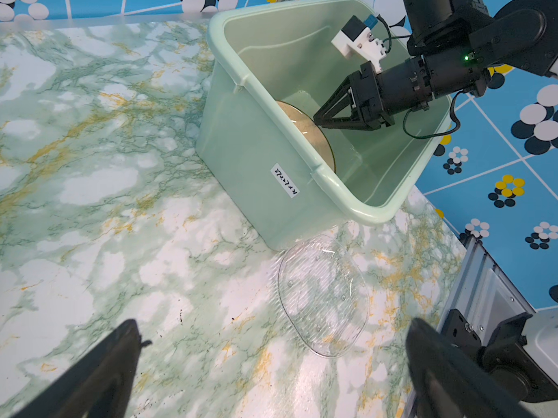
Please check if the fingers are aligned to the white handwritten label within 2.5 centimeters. no
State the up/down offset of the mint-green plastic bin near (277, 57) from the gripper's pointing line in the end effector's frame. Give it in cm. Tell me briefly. Target offset 5.3 centimeters up.
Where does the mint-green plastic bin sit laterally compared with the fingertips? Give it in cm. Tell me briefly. Roughly 1.4 centimeters right.
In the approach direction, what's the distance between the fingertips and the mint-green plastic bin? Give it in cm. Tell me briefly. Looks like 38.1 centimeters.
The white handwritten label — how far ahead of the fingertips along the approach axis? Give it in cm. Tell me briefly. Something like 20.3 centimeters.
